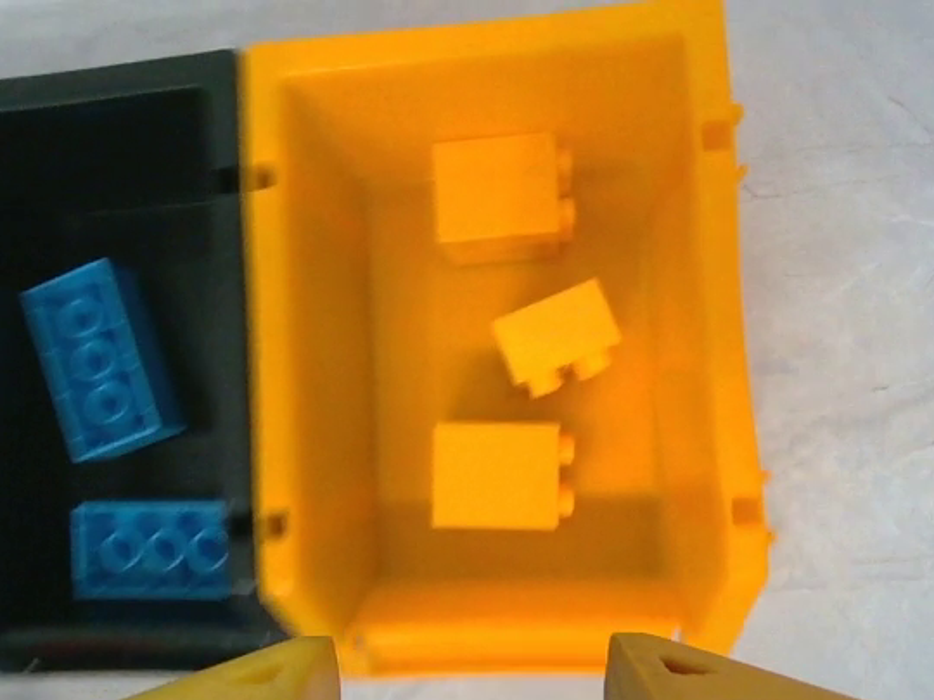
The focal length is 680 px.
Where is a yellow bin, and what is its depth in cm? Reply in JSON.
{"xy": [308, 346], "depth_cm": 18.2}
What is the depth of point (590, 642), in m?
0.196
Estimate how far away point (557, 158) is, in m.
0.209
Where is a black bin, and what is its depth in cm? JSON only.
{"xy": [87, 104], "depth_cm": 18.1}
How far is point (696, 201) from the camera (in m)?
0.161
